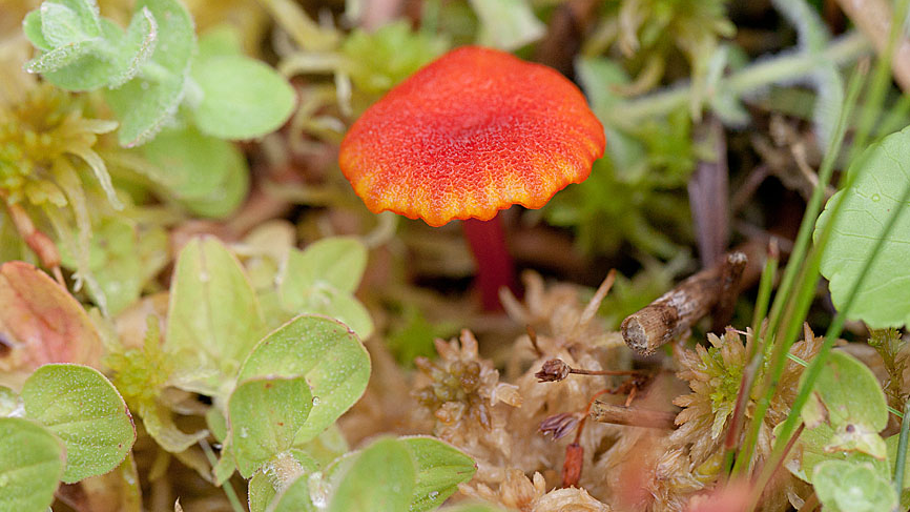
### If I'm looking through this camera, how far away is the mushroom cap located at <472, 138>? Answer in a sentence.
The image puts the mushroom cap located at <472, 138> at a depth of 0.085m.

### So how far is the green leaf located at <156, 70> from the broken stick located at <685, 306>? Answer in a sentence.
Measured in 3D, the distance from the green leaf located at <156, 70> to the broken stick located at <685, 306> is 0.046m.

### how big is the mushroom cap located at <472, 138> lengthwise
Answer in a sentence.
The object referred to as the mushroom cap located at <472, 138> is roughly 0.019m long.

